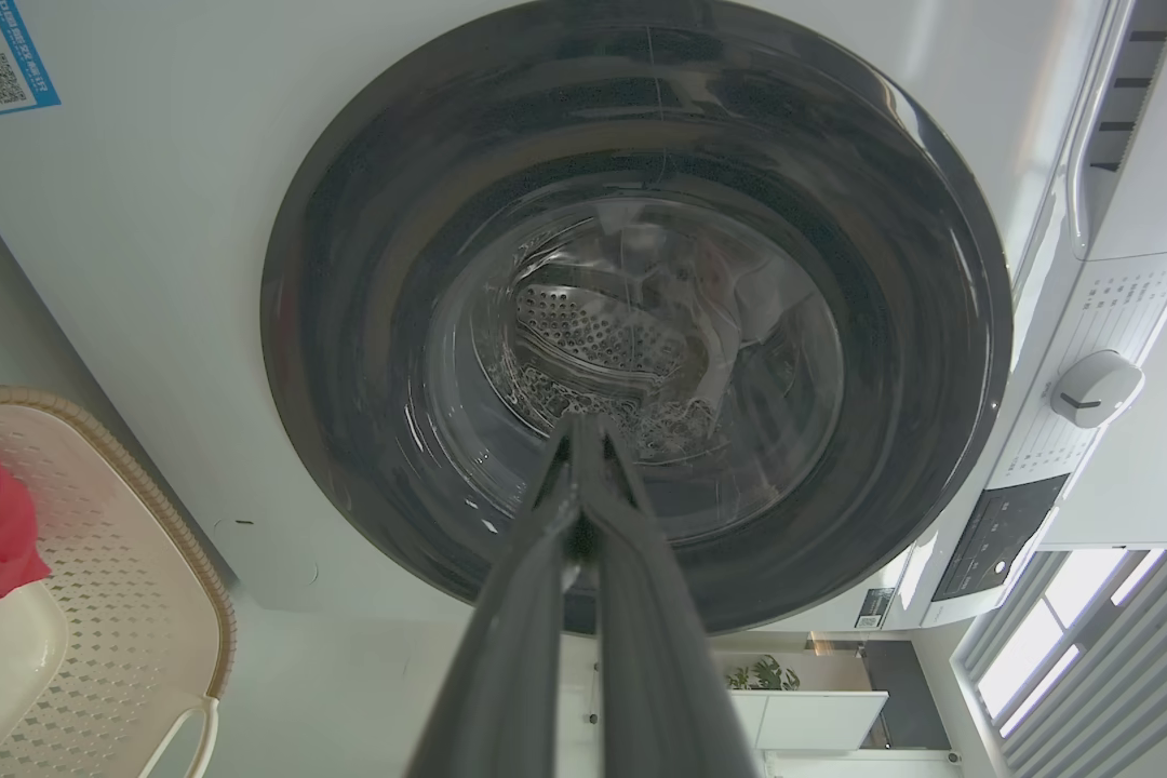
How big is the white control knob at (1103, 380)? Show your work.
Actual size ≈ 4.6 cm
Opposite edges: (1066, 418), (1125, 359)
Size in the image = √((1125 - 1066)² + (418 - 359)²) = 83 px
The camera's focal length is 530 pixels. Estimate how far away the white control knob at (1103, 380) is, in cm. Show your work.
Distance from the camera = focal length · actual size / size in the image = 530 · 4.6 / 83 = 29.4 cm
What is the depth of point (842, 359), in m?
0.363
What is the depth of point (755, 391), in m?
0.408
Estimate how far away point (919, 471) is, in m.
0.362
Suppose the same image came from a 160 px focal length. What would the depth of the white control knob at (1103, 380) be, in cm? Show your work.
Distance from the camera = focal length · actual size / size in the image = 160 · 4.6 / 83 = 8.9 cm
